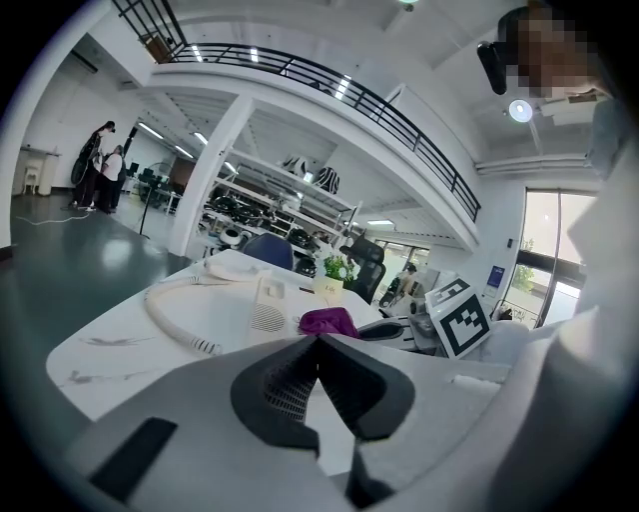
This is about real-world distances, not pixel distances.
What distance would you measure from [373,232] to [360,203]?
2.936m

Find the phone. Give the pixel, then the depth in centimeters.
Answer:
(268,306), 23.6 centimeters

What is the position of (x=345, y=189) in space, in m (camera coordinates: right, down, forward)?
(0.766, -1.837, 3.814)

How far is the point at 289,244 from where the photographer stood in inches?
53.53

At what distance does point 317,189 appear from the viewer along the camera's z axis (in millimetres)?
1872

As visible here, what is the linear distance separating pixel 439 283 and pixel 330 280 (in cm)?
377.2

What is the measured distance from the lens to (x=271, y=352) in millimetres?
77

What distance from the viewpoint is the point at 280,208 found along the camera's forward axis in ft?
5.839

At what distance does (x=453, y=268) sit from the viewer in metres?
2.899

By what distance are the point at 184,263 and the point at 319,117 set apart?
2.590 metres

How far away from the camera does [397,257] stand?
4.336m

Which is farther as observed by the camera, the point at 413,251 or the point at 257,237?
the point at 413,251

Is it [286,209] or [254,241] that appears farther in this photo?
[286,209]

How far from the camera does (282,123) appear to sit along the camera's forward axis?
2148 millimetres

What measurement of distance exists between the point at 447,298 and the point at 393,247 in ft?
16.395

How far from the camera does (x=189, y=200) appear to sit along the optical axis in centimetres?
149.3

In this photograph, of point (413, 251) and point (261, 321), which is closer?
point (261, 321)

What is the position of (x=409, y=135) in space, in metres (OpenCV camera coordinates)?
(1.672, -2.214, 2.027)
